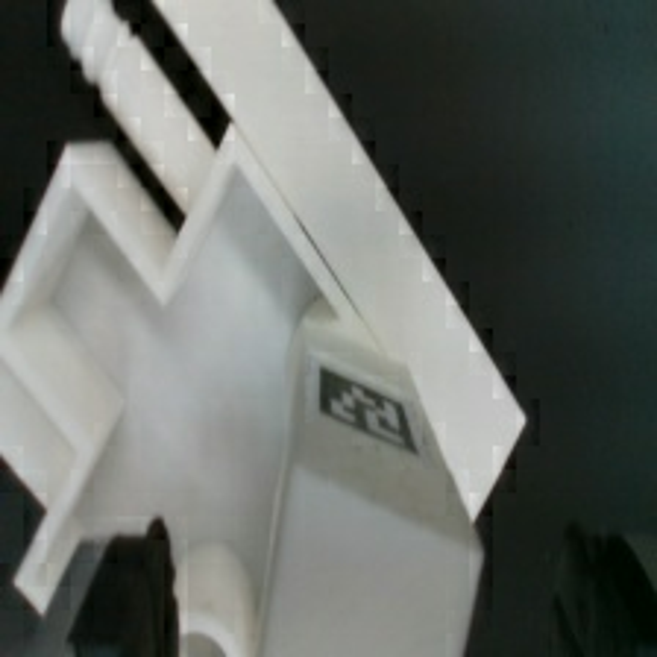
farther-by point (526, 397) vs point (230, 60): 4.8 cm
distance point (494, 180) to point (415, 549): 10.8 cm
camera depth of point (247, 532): 17.1 cm
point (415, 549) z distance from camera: 7.5 cm
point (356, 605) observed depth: 7.6 cm
